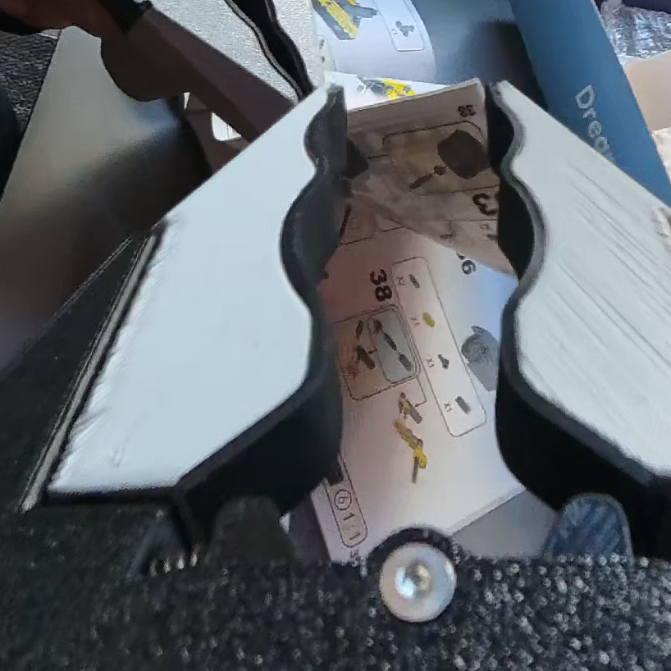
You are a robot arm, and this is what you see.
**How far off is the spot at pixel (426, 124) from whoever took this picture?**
14.5 centimetres.

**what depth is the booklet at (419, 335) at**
27.2 centimetres.

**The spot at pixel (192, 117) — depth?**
25.7 centimetres.

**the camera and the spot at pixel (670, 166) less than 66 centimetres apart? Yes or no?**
Yes.

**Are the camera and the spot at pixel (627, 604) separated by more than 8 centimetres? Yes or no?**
No.

